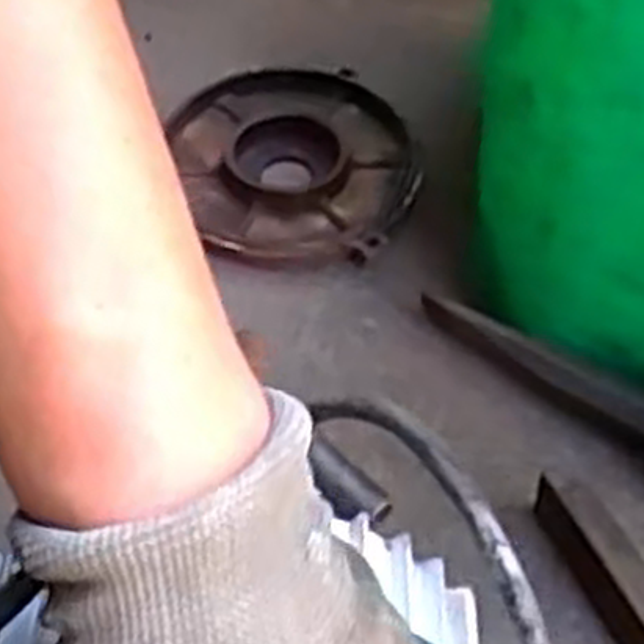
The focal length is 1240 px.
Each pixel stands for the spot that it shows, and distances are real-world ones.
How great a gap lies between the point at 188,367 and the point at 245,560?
38 millimetres

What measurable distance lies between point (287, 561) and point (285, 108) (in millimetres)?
414

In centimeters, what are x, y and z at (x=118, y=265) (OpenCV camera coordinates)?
(-4.0, -1.1, 24.4)

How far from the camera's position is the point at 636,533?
482 millimetres

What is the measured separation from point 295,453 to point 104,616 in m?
0.05

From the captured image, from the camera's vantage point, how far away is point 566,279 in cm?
47.5

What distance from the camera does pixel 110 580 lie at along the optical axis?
235 millimetres

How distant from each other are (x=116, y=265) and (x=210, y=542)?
5.6 cm

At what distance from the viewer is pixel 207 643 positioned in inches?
9.36

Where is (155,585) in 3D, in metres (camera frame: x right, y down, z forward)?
(-0.031, 0.048, 0.235)

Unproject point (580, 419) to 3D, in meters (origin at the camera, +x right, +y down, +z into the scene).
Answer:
(0.102, 0.038, 0.503)

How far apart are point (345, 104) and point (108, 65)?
39.1cm

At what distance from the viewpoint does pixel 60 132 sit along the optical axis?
24.2 cm

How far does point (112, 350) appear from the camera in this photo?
0.24 m

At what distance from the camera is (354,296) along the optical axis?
569 millimetres

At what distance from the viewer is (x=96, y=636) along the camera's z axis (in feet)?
0.78

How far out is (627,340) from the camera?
481 millimetres
